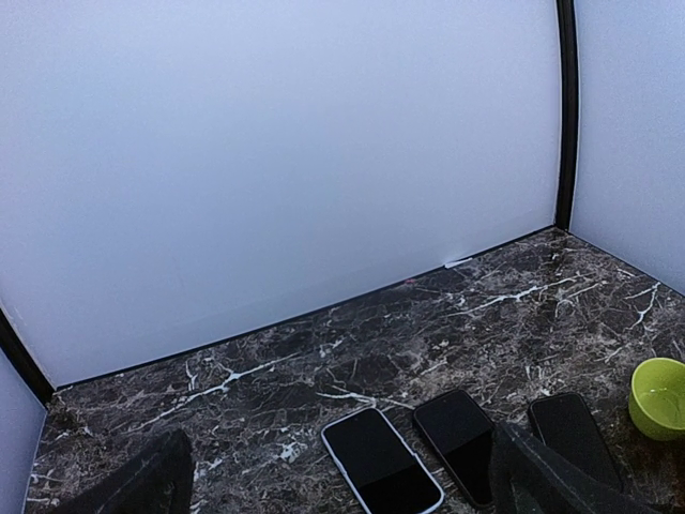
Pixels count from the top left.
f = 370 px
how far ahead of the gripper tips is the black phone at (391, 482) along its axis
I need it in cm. Estimated 14.1 cm.
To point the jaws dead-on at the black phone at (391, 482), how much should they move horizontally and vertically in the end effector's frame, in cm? Shift 5.5 cm to the right and 25.0 cm down.
